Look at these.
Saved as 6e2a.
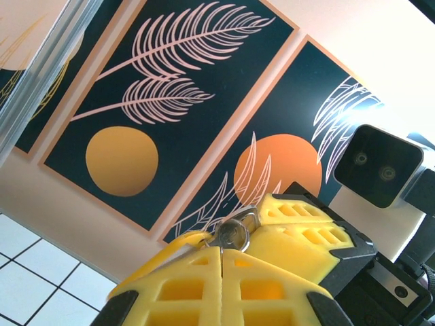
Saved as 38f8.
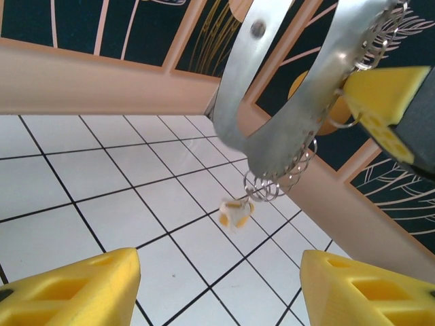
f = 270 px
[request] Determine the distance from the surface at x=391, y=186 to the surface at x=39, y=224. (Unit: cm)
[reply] I get 71.5 centimetres.
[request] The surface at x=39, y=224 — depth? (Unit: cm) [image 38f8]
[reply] It's about 32.4 centimetres away.
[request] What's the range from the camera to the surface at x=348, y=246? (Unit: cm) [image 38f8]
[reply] Roughly 71.1 centimetres.
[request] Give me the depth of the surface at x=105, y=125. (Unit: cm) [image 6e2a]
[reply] It's roughly 64.5 centimetres from the lens.
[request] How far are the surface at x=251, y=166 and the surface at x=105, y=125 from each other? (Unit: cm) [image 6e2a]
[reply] Approximately 37.0 centimetres.
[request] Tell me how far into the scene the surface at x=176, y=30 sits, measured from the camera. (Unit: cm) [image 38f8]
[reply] Somewhere near 58.1 centimetres.
